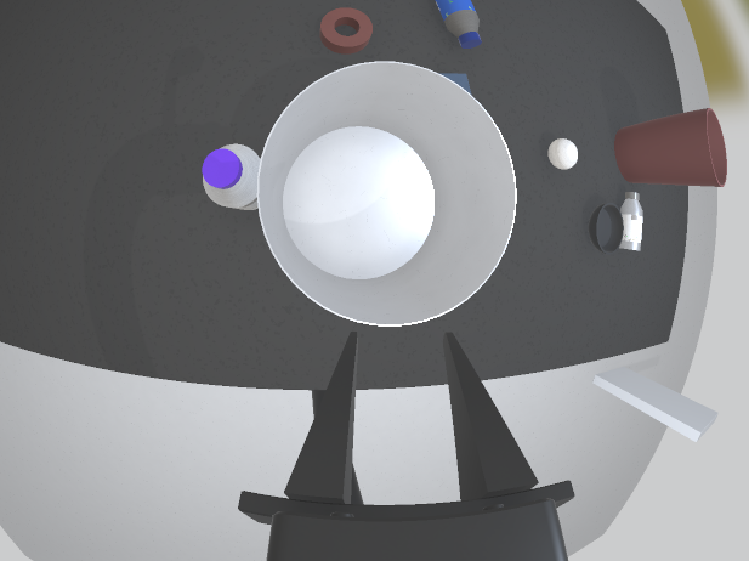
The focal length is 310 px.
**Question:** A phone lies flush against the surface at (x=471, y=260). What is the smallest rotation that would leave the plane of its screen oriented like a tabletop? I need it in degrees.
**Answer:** 90

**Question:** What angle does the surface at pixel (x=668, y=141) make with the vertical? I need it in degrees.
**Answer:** 2

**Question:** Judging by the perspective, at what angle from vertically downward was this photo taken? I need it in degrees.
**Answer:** 16

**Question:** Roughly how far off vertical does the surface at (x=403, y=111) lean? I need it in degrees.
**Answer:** 2

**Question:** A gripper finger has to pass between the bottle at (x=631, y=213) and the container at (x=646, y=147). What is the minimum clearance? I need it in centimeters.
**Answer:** 3

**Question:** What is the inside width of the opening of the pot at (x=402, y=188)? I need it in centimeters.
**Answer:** 19

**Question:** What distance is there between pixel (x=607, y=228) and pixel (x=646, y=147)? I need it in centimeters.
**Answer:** 17

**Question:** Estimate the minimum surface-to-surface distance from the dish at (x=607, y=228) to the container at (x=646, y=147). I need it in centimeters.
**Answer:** 9

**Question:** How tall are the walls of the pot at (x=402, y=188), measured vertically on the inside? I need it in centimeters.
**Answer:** 16

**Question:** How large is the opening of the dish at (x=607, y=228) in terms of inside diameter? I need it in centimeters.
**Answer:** 8

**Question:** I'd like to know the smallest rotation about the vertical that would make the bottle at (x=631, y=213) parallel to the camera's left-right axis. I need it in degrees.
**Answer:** 87

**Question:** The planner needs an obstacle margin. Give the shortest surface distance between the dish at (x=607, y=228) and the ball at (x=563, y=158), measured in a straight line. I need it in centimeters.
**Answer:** 10

